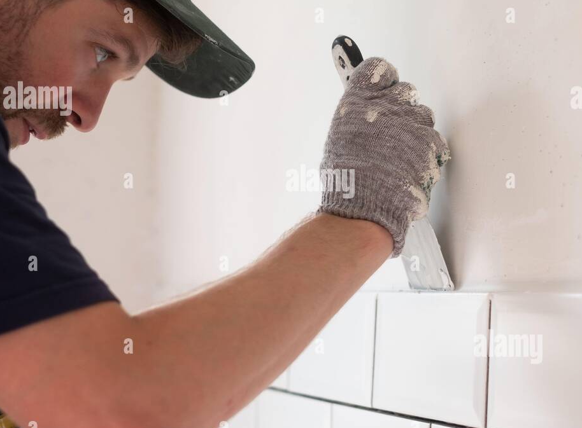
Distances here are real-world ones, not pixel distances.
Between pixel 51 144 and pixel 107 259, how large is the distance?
254 mm

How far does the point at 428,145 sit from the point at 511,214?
0.35ft

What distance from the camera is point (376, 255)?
0.68 m

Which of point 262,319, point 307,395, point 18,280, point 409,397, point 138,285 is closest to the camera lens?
point 18,280

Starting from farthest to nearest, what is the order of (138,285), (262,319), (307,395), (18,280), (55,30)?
(138,285), (307,395), (55,30), (262,319), (18,280)

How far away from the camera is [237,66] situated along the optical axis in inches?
35.9

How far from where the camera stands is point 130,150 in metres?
1.57

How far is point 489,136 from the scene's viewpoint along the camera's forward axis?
758 millimetres

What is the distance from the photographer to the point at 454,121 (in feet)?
2.65

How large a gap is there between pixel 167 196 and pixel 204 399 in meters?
1.05

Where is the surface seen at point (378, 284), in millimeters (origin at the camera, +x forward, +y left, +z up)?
(926, -109, -88)

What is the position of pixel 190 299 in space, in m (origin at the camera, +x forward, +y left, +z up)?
(0.55, 0.07, -0.06)

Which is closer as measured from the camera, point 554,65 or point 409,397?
point 554,65

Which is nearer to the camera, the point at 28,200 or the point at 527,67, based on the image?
the point at 28,200

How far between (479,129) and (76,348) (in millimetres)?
486

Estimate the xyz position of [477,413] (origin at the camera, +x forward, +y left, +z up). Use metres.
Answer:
(0.73, -0.18, -0.20)

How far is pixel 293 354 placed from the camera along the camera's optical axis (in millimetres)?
589

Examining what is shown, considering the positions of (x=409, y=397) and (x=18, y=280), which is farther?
(x=409, y=397)

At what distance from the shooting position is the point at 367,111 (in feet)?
2.40

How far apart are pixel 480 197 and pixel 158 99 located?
983mm

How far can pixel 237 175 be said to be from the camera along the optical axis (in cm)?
126

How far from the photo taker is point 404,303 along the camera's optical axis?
2.77ft

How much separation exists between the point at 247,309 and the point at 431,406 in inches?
12.9
